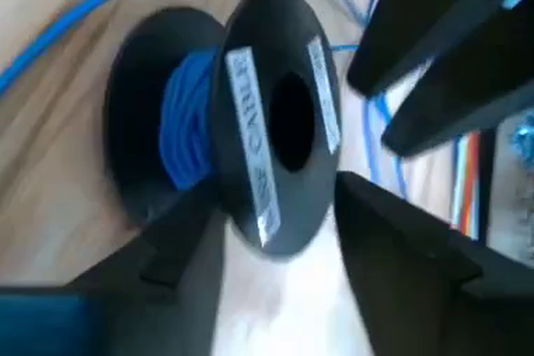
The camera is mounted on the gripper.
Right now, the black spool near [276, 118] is 2 centimeters from the gripper tips.
